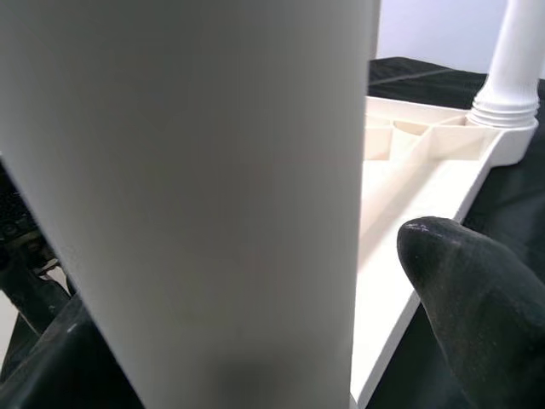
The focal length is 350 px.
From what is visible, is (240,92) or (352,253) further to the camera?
(352,253)

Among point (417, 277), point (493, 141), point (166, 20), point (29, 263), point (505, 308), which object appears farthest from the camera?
point (493, 141)

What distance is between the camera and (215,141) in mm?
48

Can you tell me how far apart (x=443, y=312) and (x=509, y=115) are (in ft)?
0.914

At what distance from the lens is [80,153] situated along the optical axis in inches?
1.77

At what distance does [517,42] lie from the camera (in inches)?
10.76

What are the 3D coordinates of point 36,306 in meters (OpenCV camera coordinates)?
(-0.106, 0.047, 0.153)

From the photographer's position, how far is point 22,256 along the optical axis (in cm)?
16.1

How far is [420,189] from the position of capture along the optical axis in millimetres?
263

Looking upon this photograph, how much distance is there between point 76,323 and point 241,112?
48mm

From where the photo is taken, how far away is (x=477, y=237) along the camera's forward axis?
71mm

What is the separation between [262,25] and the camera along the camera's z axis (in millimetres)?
46

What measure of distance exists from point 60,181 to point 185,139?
1.8cm

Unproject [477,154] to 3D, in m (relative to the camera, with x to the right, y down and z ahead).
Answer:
(0.170, -0.038, 0.288)

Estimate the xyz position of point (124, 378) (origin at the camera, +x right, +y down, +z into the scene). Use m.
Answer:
(-0.028, 0.034, 0.065)

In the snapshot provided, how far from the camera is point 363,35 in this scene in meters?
0.053

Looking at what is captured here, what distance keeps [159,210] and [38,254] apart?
0.499 feet

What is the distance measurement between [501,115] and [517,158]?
0.040 m

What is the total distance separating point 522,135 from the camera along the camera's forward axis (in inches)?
10.87

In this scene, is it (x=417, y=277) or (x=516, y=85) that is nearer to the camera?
(x=417, y=277)

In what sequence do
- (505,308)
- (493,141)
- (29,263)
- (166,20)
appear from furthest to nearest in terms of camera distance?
(493,141), (29,263), (505,308), (166,20)

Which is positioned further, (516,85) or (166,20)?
(516,85)

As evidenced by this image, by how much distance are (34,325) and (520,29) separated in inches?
14.55
